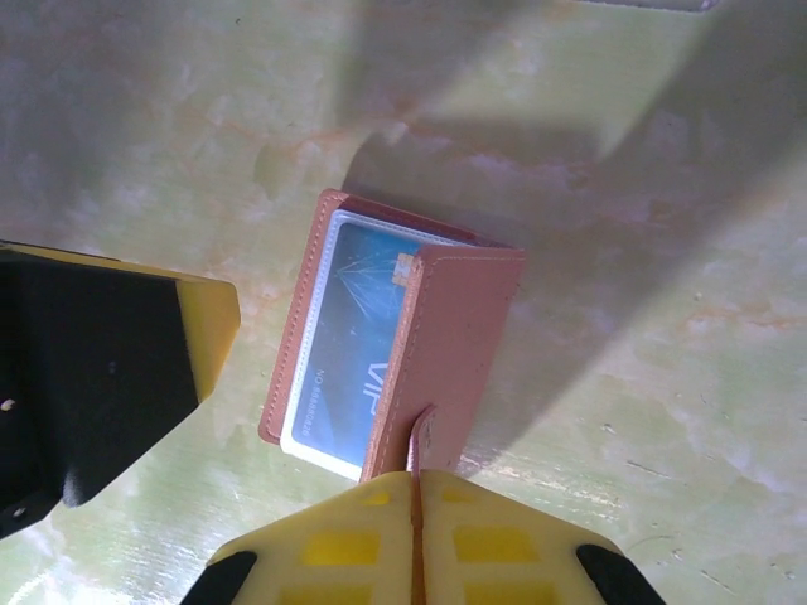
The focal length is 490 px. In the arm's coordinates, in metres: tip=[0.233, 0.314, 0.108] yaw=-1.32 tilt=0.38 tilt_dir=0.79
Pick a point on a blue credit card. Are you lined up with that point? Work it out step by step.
Blue credit card: pixel (347, 333)
Where the gripper would land: (449, 413)
Offset right in the picture ≈ -0.040 m
Offset up in the picture ≈ 0.017 m
Picture right, in the arm's axes = (cos(yaw), sin(yaw)) = (cos(-1.32), sin(-1.32)) = (0.248, -0.969)
Picture up, in the arm's axes = (-sin(yaw), cos(yaw)) = (0.969, 0.248)
Move = offset right * picture right + offset up * picture up = -0.040 * (0.248, -0.969) + 0.017 * (0.969, 0.248) = (0.007, 0.043) m
New position = tip + move = (0.233, 0.314) + (0.007, 0.043) = (0.240, 0.357) m
Distance to move = sqrt(0.007^2 + 0.043^2) = 0.044 m
Lined up (within 0.02 m)? 0.044 >= 0.02, so no
